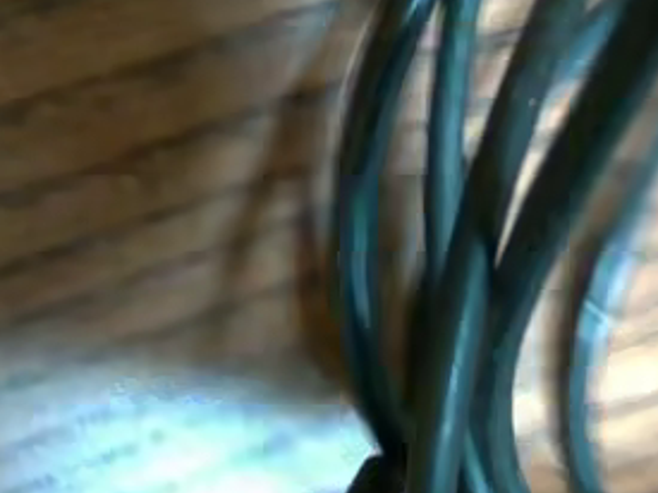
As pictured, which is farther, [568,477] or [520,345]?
[568,477]

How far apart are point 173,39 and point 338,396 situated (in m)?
0.050

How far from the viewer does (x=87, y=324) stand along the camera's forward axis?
0.091 m

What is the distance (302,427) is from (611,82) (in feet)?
0.193

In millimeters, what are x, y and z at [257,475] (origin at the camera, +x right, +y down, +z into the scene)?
(-9, 30, 106)

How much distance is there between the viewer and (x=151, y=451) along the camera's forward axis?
100 millimetres

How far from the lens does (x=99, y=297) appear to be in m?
0.090

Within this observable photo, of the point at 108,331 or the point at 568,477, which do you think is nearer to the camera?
the point at 108,331

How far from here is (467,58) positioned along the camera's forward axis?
8.4cm

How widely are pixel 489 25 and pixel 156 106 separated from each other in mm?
37

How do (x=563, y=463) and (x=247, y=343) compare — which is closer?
(x=247, y=343)

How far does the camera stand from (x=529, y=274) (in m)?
0.090

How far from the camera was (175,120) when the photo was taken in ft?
0.273

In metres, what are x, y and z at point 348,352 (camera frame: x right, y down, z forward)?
(0.003, 0.013, 0.098)

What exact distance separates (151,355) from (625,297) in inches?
2.57

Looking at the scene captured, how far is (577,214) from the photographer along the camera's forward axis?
9.2 cm

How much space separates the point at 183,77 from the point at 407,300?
0.126ft

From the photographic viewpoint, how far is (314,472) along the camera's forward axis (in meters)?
0.108

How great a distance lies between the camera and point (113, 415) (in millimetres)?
97

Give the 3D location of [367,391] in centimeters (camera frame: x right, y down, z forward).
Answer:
(0.5, 1.8, 10.0)

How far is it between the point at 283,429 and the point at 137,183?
39mm
